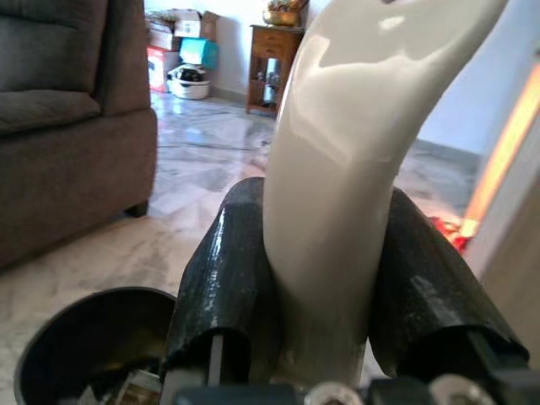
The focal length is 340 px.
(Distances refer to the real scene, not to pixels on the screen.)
est. distance the point at [434, 386] to the point at [492, 257] - 86.2 cm
distance from camera to the point at [76, 35] - 94.1 cm
the point at [81, 41] camera distance - 95.2 cm
distance camera to the point at [121, 359] - 82.6 cm
the point at [269, 256] z-depth - 6.2 cm
